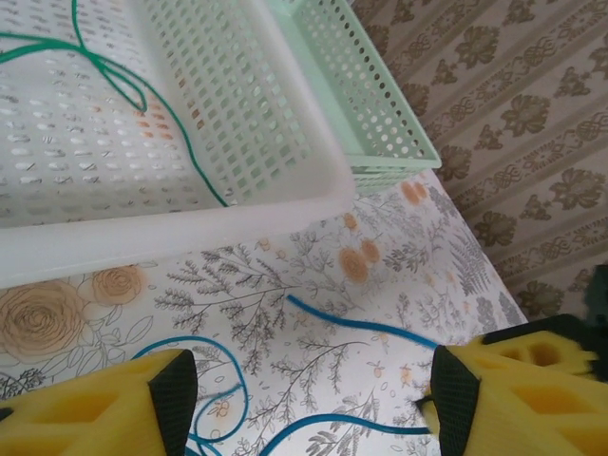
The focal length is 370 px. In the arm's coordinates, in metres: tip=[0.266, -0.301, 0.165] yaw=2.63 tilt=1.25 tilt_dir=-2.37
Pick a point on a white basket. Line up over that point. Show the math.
White basket: at (96, 166)
Where the gripper would land: (126, 446)
Gap right in the picture ≈ -0.068 m
Gap up in the picture ≈ 0.149 m
Picture right, in the arm's axes = (cos(yaw), sin(yaw)) = (cos(2.63), sin(2.63)) = (-0.872, 0.490)
Picture up, in the arm's axes = (-sin(yaw), cos(yaw)) = (-0.490, -0.872)
Move = gap right * picture right + gap up * picture up = -0.068 * (-0.872, 0.490) + 0.149 * (-0.490, -0.872) = (-0.014, -0.163) m
New position = tip + move = (0.266, -0.301) + (-0.014, -0.163) = (0.252, -0.464) m
Length of the move = sqrt((-0.014)^2 + (-0.163)^2) = 0.164 m
Lined up before the move (within 0.02 m)? 0.164 >= 0.02, so no
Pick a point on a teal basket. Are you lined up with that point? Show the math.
Teal basket: at (387, 144)
Where the gripper would land: (126, 446)
Gap right in the picture ≈ 0.207 m
Gap up in the picture ≈ 0.352 m
Picture right, in the arm's axes = (cos(yaw), sin(yaw)) = (cos(2.63), sin(2.63)) = (-0.872, 0.490)
Picture up, in the arm's axes = (-sin(yaw), cos(yaw)) = (-0.490, -0.872)
Move = gap right * picture right + gap up * picture up = 0.207 * (-0.872, 0.490) + 0.352 * (-0.490, -0.872) = (-0.353, -0.206) m
New position = tip + move = (0.266, -0.301) + (-0.353, -0.206) = (-0.087, -0.507) m
Length of the move = sqrt((-0.353)^2 + (-0.206)^2) = 0.409 m
Lined up (within 0.02 m)? 0.409 >= 0.02, so no
